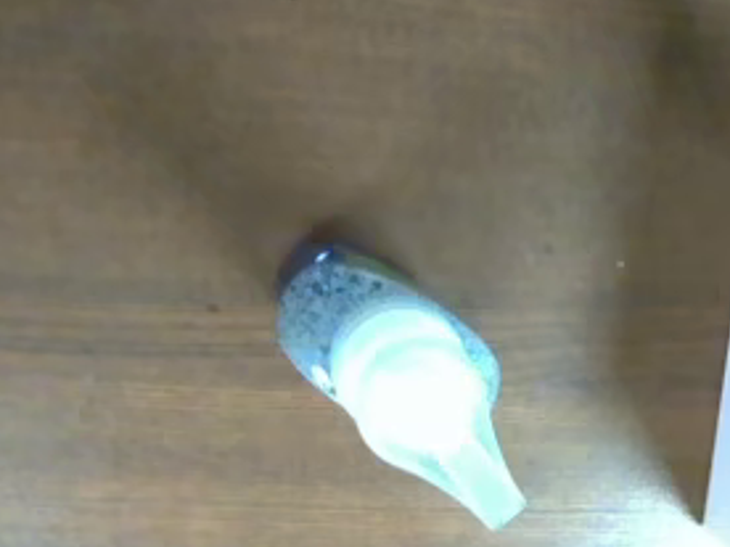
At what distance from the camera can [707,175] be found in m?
0.396

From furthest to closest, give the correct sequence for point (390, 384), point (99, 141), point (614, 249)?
point (614, 249), point (99, 141), point (390, 384)

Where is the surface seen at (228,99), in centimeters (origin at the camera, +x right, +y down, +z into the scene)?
(-5.8, -7.5, 37.4)

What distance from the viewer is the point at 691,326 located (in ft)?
1.326

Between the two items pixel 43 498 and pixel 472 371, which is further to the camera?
pixel 43 498

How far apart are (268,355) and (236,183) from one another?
0.254 ft

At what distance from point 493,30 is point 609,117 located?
2.64 inches

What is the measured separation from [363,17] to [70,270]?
0.168m

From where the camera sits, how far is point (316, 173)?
1.249 ft

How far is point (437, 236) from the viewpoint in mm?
388

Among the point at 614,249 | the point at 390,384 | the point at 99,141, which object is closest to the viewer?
the point at 390,384

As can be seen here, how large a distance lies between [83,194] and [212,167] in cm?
5.6

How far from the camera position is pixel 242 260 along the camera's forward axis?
38.2 centimetres

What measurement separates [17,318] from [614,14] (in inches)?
11.68

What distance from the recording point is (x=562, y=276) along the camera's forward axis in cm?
39.6

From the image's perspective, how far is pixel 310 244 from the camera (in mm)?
383

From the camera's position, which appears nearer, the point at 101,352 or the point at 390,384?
the point at 390,384

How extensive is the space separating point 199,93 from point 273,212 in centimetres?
6.0

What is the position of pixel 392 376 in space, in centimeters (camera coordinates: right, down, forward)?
(0.8, 2.7, 22.9)

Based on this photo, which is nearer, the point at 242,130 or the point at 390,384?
the point at 390,384

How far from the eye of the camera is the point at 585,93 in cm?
38.7

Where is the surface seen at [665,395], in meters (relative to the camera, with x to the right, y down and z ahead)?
(0.145, 0.059, 0.407)

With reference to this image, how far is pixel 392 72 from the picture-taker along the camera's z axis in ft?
1.243
